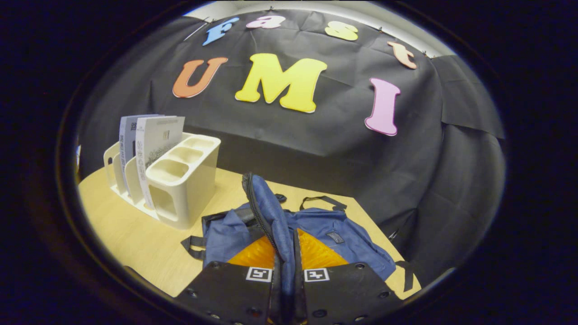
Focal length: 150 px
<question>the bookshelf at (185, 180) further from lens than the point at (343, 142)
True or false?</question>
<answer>False.</answer>
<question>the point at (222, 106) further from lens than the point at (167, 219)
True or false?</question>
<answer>True.</answer>
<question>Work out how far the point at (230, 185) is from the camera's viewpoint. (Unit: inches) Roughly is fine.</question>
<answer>21 inches.</answer>
